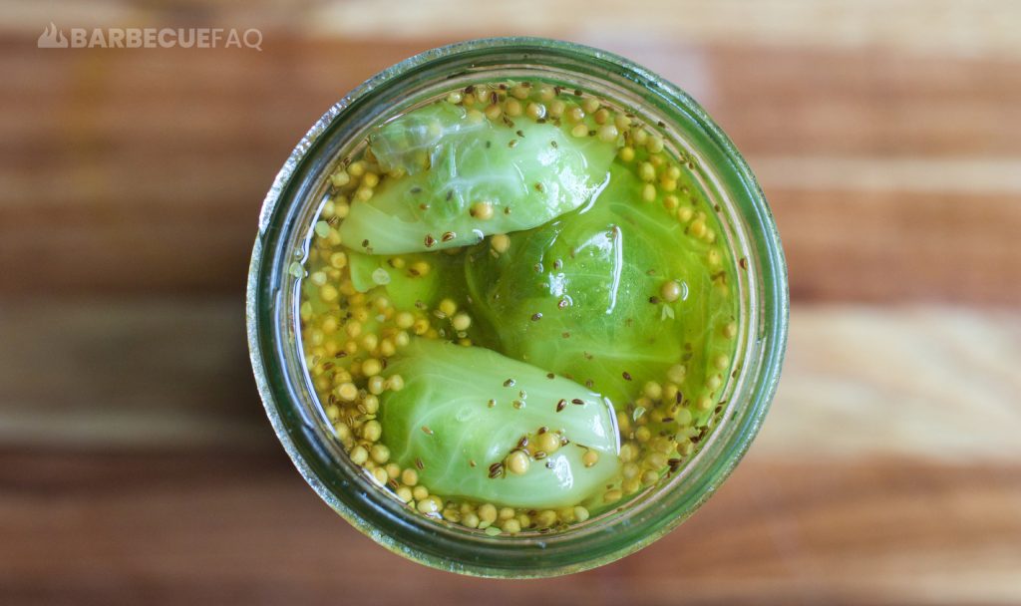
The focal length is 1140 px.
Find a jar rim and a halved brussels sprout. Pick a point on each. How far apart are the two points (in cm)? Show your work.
Jar rim: pixel (414, 530), depth ≈ 16.8 cm
Halved brussels sprout: pixel (471, 178), depth ≈ 16.6 cm
Offset across the image ≈ 5.3 cm
Depth offset = 16.8 - 16.6 = 0.2 cm
Distance = √(offset across the image² + depth offset²) = √(5.3² + 0.2²) = 5.3 cm
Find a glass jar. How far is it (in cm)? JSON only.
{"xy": [296, 233], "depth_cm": 17.2}
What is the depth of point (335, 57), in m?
0.199
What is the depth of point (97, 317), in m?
0.199
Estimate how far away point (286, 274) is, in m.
0.172
